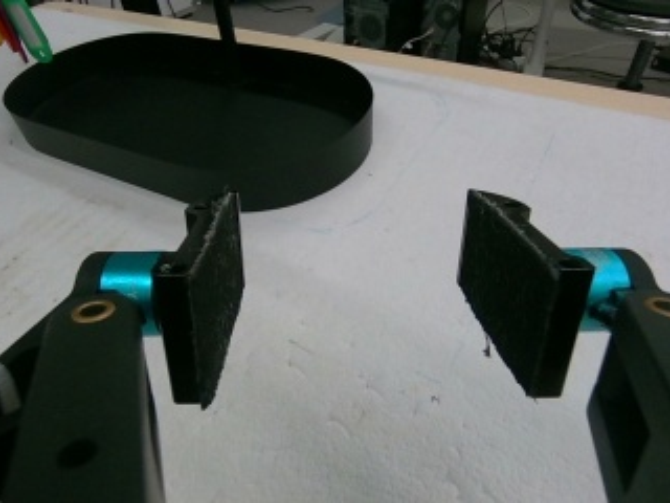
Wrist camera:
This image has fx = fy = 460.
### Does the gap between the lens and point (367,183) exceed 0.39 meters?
No.

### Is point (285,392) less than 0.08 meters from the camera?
No.

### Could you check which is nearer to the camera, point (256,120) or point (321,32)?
Point (256,120).

